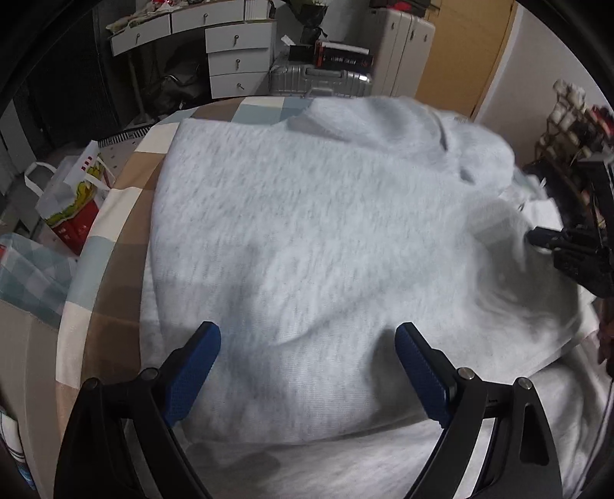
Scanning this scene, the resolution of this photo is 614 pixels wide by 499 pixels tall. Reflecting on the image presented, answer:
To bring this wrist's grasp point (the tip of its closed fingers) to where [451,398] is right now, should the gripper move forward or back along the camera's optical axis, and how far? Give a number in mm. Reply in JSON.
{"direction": "back", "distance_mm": 72}

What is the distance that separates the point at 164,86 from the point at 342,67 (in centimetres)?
102.7

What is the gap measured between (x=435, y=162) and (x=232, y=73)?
1.252m

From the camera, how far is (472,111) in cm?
132.2

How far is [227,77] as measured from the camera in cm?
91.5

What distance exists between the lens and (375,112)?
0.728 feet

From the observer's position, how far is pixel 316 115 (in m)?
0.216

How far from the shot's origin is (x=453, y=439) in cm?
3.9

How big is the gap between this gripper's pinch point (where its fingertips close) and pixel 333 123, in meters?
0.199

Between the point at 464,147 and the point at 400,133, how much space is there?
83 mm

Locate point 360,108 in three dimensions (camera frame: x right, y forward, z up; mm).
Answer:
(62, 231, 180)

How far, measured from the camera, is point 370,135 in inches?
8.15

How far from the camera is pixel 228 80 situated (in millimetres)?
934

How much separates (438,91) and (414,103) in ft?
5.744

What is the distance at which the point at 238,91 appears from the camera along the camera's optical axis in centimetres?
100.1

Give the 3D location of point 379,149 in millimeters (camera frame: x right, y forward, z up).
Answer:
(69, 201, 108)

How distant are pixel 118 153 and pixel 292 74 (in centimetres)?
99.9

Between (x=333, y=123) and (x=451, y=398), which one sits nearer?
(x=451, y=398)

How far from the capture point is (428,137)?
0.663ft

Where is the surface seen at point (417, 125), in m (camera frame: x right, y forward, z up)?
(0.120, 0.207, 0.149)

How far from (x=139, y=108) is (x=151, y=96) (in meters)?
0.138
